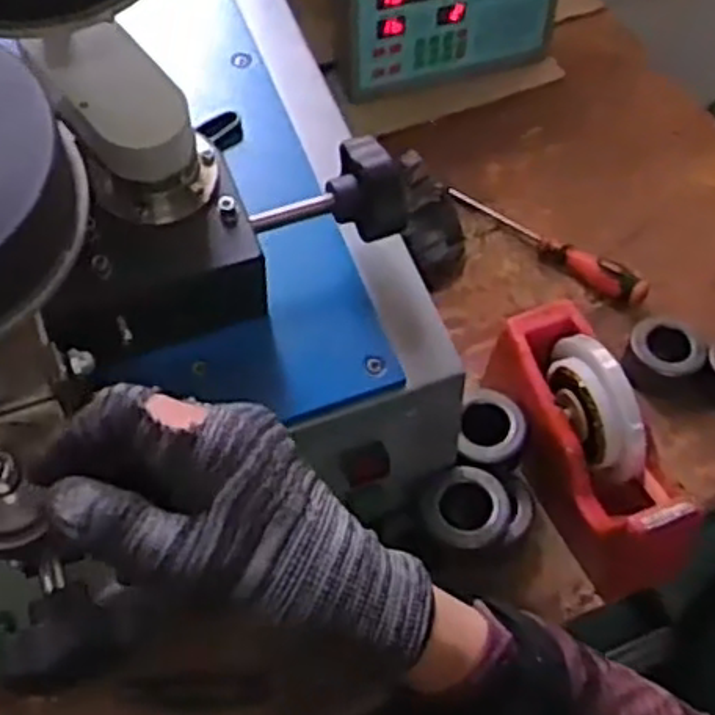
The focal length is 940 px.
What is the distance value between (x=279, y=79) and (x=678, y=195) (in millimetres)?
428

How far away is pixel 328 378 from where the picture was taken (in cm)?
56.4

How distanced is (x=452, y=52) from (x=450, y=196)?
7.73 inches

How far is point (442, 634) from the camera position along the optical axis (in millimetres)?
335

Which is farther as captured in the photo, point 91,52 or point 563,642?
point 91,52

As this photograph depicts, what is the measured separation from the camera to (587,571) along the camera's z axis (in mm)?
683

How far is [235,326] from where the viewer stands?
577mm

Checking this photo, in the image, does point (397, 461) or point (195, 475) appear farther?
point (397, 461)

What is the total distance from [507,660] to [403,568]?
0.160 feet

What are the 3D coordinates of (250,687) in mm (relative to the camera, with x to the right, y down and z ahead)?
(-73, 223, 647)

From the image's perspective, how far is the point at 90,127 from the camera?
49.1cm

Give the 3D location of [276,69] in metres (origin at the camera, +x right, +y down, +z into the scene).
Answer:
(-0.059, -0.211, 0.680)

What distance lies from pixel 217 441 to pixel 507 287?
1.769ft

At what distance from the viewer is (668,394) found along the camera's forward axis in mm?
784

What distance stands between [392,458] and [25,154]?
0.346 meters

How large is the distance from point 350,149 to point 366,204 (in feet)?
0.113

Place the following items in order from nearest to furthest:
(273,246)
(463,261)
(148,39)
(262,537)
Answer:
1. (262,537)
2. (273,246)
3. (148,39)
4. (463,261)

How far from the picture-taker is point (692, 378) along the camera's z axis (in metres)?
0.774

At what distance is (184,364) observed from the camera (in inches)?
22.28

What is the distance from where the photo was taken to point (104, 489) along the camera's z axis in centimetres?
32.9

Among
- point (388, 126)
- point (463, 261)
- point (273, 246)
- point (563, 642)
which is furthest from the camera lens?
point (388, 126)

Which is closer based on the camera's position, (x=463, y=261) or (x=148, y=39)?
(x=148, y=39)

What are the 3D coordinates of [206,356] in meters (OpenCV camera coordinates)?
(-0.091, -0.001, 0.569)
